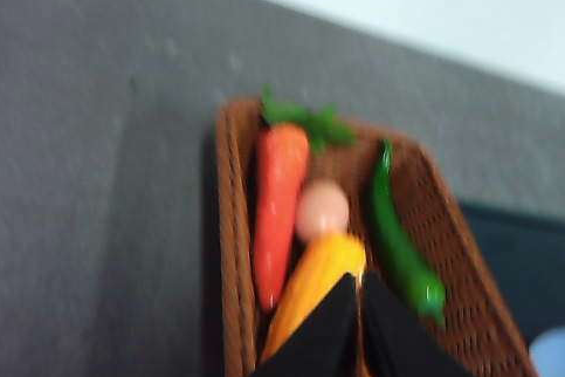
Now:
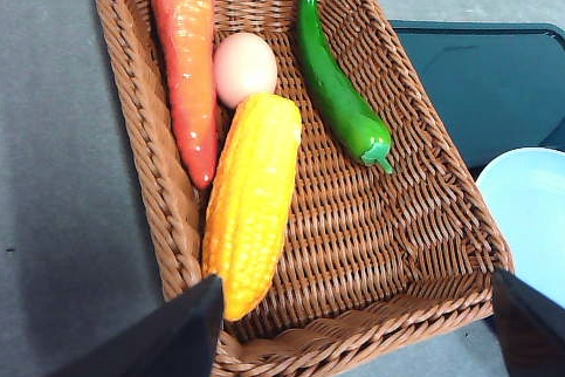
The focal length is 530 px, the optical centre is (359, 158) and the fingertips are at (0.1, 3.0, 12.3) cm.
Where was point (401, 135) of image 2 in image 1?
[456, 295]
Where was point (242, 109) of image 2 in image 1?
[316, 244]
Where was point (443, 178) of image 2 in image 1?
[495, 342]
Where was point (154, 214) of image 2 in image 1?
[230, 316]
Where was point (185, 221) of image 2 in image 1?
[252, 329]
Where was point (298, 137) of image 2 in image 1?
[361, 276]
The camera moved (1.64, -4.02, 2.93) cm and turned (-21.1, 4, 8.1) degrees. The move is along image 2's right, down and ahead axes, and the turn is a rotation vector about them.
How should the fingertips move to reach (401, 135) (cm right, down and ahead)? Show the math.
In image 1: (456, 295)
Lens distortion: small
With the camera's turn undone = (456, 295) rotated by (21.1, -4, -8.1) degrees = (420, 85)
Shift in y = 85 - 135 = -50 px
Pixels from centre = 85 - 158 = -73 px
Depth = (focal length × move down - pixels from centre × move ahead) / shift = (530 × (-4.02) - (-73) × 2.93) / (-50) = (-2130.6 - (-213.89)) / (-50) = -1916.71 / (-50) = 38.3 cm
Right of the camera = (x - centre x) × depth / focal length = (401 - 359) × 38.3 / 530 = 3.0 cm
Down from the camera = (y - centre y) × depth / focal length = (135 - 158) × 38.3 / 530 = -1.7 cm
Offset = (right, down, depth) - fingertips = (3.0, -1.7, 38.3) - (0.1, 3.0, 12.3) = (2.9, -4.7, 26.0) cm
Would closing now pinch that exact spot? no
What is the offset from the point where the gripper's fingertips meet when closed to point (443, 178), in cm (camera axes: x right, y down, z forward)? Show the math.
In image 1: (495, 342)
Lens distortion: small
With the camera's turn undone = (495, 342) rotated by (21.1, -4, -8.1) degrees = (460, 122)
Shift in y = 122 - 178 = -56 px
Pixels from centre = 122 - 158 = -36 px
Depth = (focal length × move down - pixels from centre × move ahead) / shift = (530 × (-4.02) - (-36) × 2.93) / (-56) = (-2130.6 - (-105.48)) / (-56) = -2025.12 / (-56) = 36.2 cm
Right of the camera = (x - centre x) × depth / focal length = (443 - 359) × 36.2 / 530 = 5.7 cm
Down from the camera = (y - centre y) × depth / focal length = (178 - 158) × 36.2 / 530 = 1.4 cm
Offset = (right, down, depth) - fingertips = (5.7, 1.4, 36.2) - (0.1, 3.0, 12.3) = (5.6, -1.6, 23.9) cm
Would closing now pinch that exact spot? no
